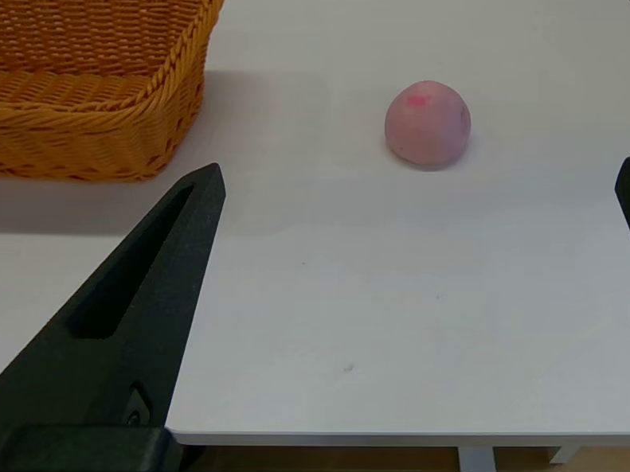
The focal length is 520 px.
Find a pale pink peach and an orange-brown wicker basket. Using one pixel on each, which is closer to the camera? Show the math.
Pale pink peach: pixel (428, 122), depth ≈ 35.9 cm
Orange-brown wicker basket: pixel (33, 72), depth ≈ 46.9 cm
Depths: 35.9 < 46.9
Closer to the camera: pale pink peach
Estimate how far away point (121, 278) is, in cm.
8.9
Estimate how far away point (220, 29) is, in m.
0.543
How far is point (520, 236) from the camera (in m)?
0.336
